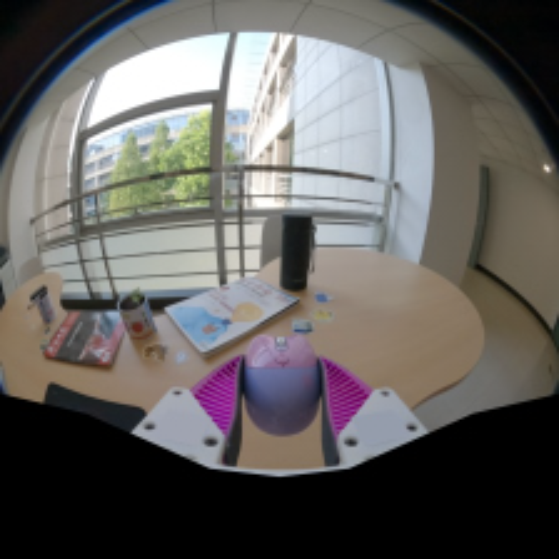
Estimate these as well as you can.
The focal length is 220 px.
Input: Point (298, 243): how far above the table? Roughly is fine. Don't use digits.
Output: fourteen centimetres
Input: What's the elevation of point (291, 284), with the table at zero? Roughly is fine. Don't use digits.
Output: two centimetres
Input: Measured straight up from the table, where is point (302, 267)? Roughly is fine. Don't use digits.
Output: eight centimetres
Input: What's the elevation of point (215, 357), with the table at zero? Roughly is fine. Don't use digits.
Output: zero centimetres
